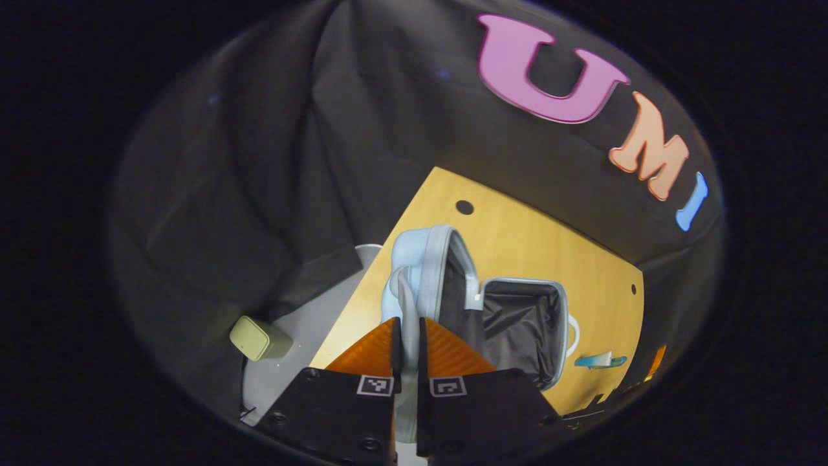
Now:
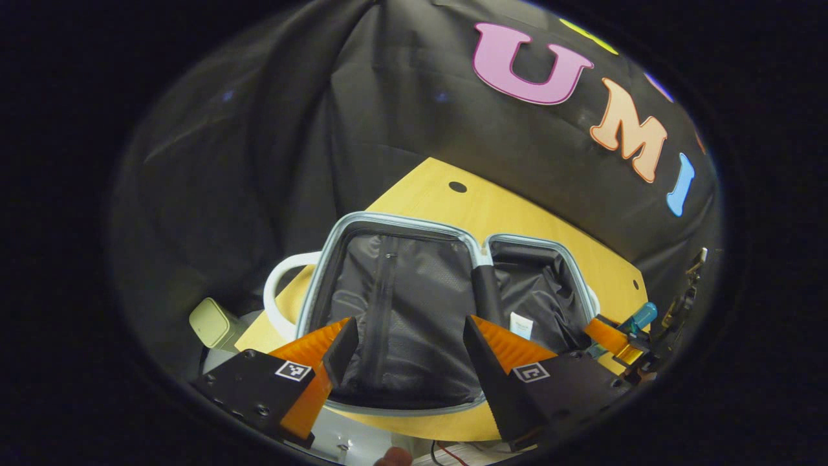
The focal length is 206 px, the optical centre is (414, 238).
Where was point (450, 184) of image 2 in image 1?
[457, 204]
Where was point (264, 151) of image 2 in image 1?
[261, 184]
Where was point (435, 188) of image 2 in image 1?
[443, 211]
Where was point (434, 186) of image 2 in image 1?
[442, 208]
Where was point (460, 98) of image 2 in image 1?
[465, 107]
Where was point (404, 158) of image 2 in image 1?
[410, 170]
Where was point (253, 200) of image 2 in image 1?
[264, 229]
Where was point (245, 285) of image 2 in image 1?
[273, 295]
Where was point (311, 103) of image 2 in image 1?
[298, 124]
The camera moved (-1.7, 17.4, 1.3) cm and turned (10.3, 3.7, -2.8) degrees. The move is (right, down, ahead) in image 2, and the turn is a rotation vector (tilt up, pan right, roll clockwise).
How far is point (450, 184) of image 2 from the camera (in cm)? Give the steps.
Match in image 1: (457, 204)
Lens distortion: too large to triangulate
Depth ≈ 59.1 cm
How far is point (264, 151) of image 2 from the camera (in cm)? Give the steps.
Match in image 1: (261, 184)
Lens distortion: too large to triangulate
Depth ≈ 43.3 cm
